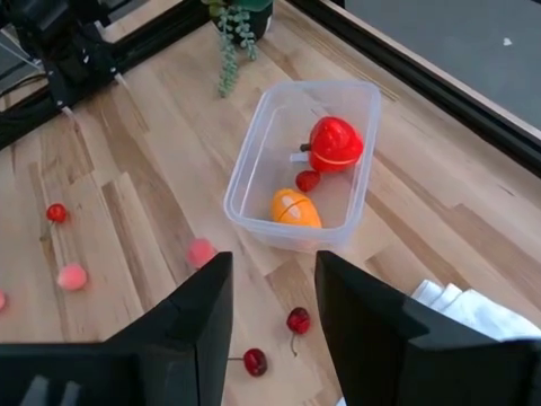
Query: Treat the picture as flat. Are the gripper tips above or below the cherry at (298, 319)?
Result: above
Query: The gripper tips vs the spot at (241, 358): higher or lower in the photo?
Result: higher
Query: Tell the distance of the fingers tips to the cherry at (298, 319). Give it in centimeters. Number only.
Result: 24.6
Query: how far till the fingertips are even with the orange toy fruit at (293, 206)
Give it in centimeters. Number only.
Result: 24.7
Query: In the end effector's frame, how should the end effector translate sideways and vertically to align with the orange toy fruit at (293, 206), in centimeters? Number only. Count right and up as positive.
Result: (3.8, -7.6)
